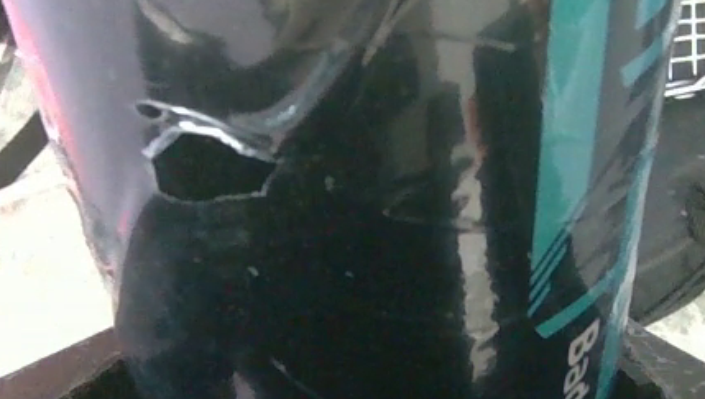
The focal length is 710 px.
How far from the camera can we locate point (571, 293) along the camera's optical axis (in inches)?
2.80

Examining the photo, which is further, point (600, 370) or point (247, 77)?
point (600, 370)

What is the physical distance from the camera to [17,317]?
0.360 metres

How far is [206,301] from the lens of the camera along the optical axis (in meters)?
0.069

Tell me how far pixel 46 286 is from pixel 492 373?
0.328 meters

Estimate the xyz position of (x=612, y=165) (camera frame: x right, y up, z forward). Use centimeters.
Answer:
(2.5, 0.3, 6.6)

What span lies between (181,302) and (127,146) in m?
0.016

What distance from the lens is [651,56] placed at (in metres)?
0.064

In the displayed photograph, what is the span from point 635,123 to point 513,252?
0.057ft

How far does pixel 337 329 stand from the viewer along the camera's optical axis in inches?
2.63

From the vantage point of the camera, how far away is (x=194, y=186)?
6.3cm

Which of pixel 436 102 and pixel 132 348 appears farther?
pixel 132 348

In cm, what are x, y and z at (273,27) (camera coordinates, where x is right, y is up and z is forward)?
(-0.6, 1.3, 5.4)

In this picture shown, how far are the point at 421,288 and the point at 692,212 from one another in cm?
20.7

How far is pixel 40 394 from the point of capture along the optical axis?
0.086 metres

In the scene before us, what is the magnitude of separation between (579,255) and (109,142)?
45 mm

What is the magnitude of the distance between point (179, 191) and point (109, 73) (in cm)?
1.1

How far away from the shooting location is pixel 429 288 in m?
0.065

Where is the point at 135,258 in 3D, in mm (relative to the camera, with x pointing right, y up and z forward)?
(-21, -6, 71)

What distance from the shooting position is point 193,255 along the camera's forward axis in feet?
0.219

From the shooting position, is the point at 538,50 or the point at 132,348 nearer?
the point at 538,50
